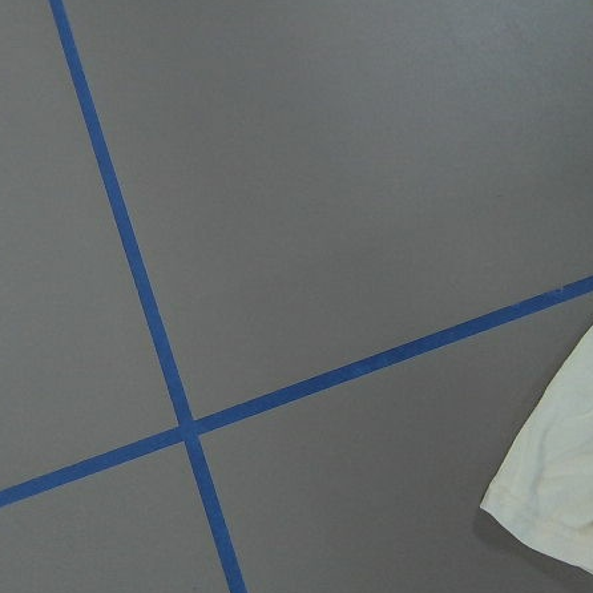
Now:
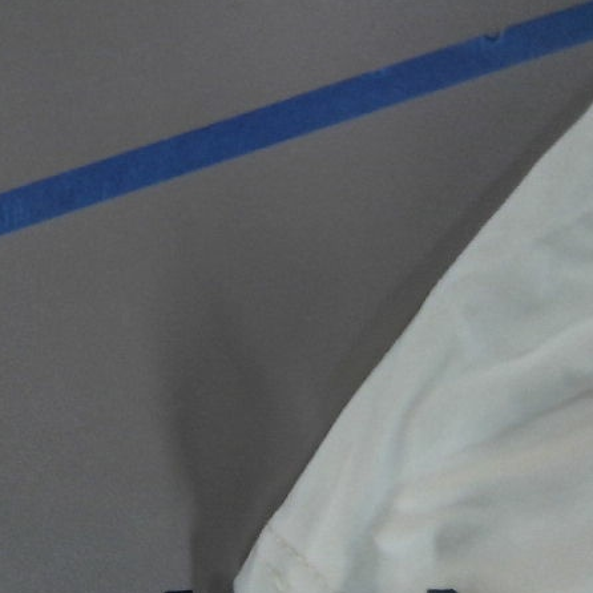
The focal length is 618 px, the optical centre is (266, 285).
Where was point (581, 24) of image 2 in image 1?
[592, 284]
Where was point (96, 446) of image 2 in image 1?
[419, 451]
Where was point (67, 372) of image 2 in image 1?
[406, 422]
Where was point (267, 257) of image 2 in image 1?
[480, 376]
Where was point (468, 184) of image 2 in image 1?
[556, 346]
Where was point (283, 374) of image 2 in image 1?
[490, 422]
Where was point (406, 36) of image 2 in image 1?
[524, 292]
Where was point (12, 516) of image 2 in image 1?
[389, 480]
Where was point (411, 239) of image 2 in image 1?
[535, 368]
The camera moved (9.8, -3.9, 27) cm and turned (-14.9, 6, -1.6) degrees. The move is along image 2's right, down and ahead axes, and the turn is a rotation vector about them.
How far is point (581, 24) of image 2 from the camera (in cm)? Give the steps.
Same point in image 1: (592, 284)
Lens distortion: small
Corrected for the turn = (592, 284) rotated by (14.9, -6, 1.6) degrees = (524, 132)
Shift in y = 132 − 24 = 108 px
Pixels from centre = 132 − 285 = -153 px
Depth = (focal length × move down − pixels from centre × move ahead) ÷ shift = (618 × (-3.9) − (-153) × 27) ÷ 108 = (-2410.2 − (-4131)) ÷ 108 = 1720.8 ÷ 108 = 15.9 cm
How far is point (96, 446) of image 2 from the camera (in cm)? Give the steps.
Same point in image 1: (419, 451)
Lens distortion: small
Corrected for the turn = (419, 451) rotated by (14.9, -6, 1.6) degrees = (345, 288)
Shift in x = 345 − 96 = 249 px
Pixels from centre = 345 − 266 = 79 px
Depth = (focal length × move right − pixels from centre × move ahead) ÷ shift = (618 × 9.8 − 79 × 27) ÷ 249 = (6056.4 − 2133) ÷ 249 = 3923.4 ÷ 249 = 15.8 cm
